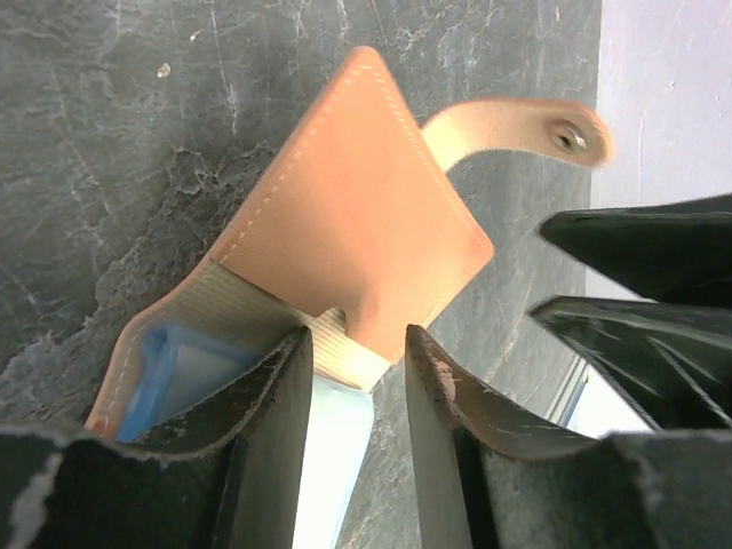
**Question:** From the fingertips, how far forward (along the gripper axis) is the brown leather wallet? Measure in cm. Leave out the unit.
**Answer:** 1.1

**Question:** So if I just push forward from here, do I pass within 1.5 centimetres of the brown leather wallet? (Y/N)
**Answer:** N

